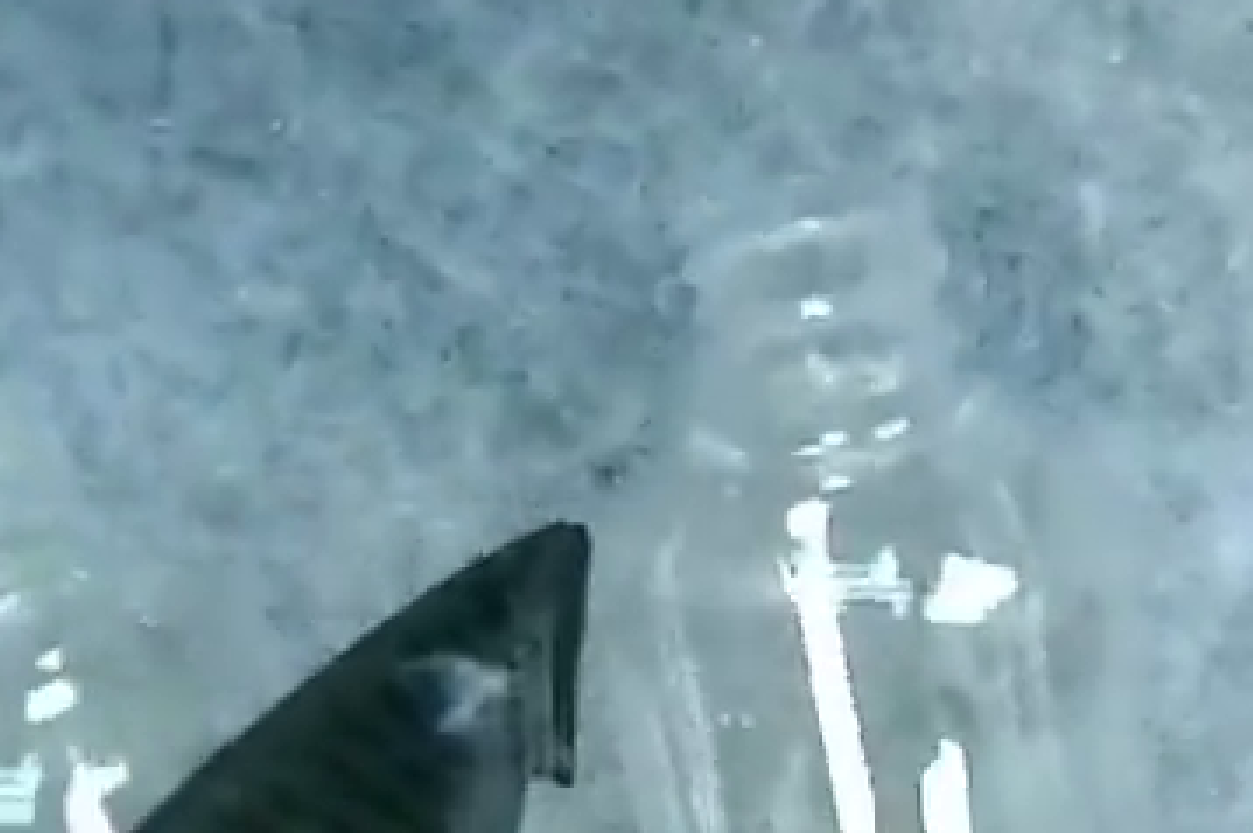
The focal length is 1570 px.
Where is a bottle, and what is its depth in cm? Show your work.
Pixel: (883, 757)
Edges: (619, 675), (1115, 655)
Size in the image = √((1115 - 619)² + (675 - 655)²) = 496 px
Real size ≈ 4.7 cm
Depth = focal length · real size / size in the image = 1570 · 4.7 / 496 = 14.9 cm
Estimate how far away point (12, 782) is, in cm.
14.8
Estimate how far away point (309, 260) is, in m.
0.14
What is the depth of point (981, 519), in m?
0.15
